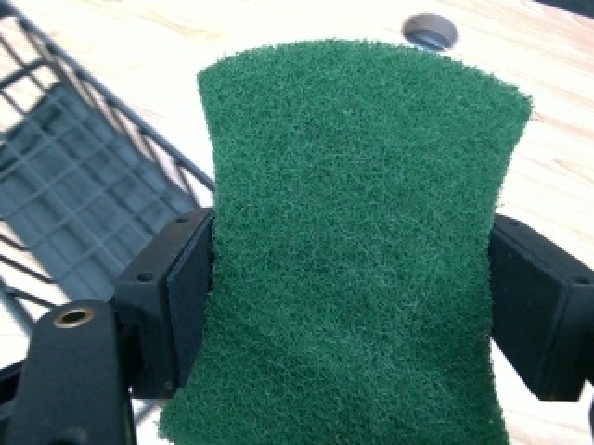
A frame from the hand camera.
The spot at (x=54, y=251) appears at a camera distance of 10.1 inches.
The camera is separated from the spot at (x=426, y=405) by 3.1 inches.
The spot at (x=453, y=164) sits 3.1 inches from the camera.
Along the camera's viewing axis, the spot at (x=232, y=379) is 3.3 inches out.
From the viewpoint, the spot at (x=56, y=23) is farther than the spot at (x=13, y=342) by approximately 4.6 inches.
